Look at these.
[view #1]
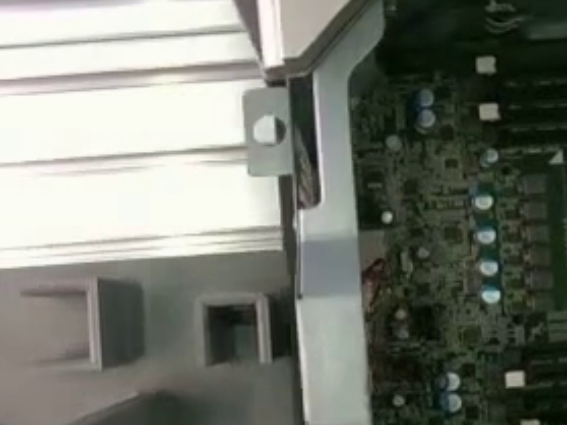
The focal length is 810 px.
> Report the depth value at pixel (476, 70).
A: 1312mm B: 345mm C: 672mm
B
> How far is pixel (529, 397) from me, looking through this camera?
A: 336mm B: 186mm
A
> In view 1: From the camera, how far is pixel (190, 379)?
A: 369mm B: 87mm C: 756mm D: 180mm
A
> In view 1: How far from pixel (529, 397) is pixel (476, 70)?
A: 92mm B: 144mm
B
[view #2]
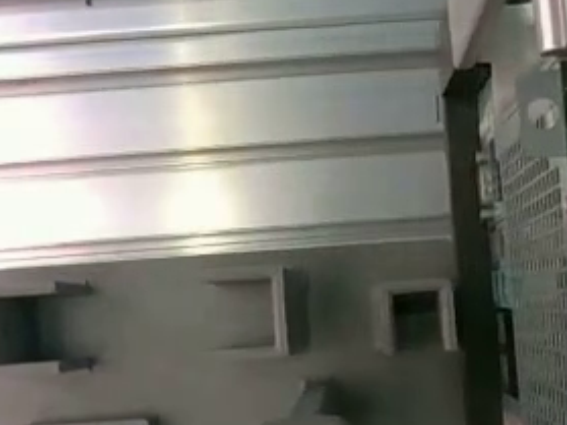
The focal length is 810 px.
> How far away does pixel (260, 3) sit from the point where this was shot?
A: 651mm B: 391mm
B
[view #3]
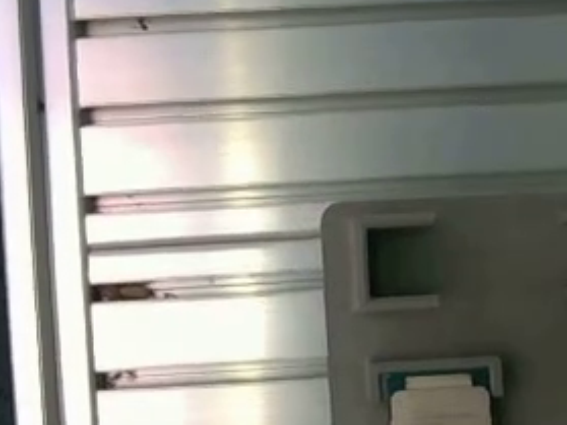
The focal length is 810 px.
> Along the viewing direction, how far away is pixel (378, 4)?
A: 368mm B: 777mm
A
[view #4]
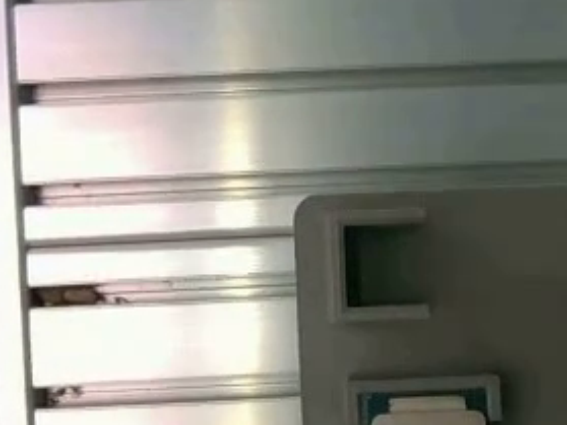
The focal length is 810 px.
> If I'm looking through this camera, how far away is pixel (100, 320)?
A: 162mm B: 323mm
B
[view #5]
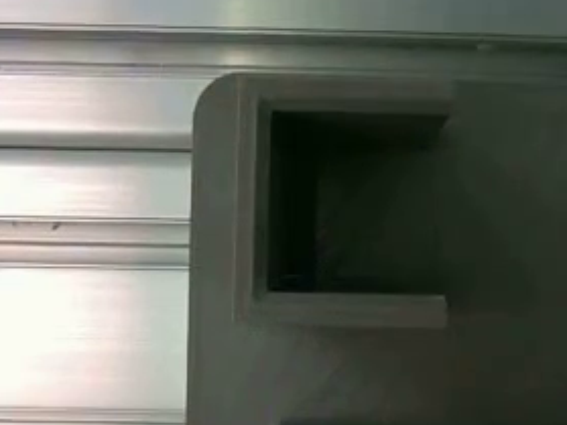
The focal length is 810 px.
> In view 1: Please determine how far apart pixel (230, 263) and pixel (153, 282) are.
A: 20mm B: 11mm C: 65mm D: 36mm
D
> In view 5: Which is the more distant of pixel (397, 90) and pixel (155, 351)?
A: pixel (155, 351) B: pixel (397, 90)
A
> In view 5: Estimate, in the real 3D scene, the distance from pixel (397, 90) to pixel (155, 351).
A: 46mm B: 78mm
B
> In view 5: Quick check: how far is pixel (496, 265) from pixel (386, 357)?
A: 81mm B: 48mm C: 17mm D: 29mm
D
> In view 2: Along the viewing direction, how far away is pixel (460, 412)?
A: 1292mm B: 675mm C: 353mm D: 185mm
C
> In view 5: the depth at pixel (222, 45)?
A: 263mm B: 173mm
B
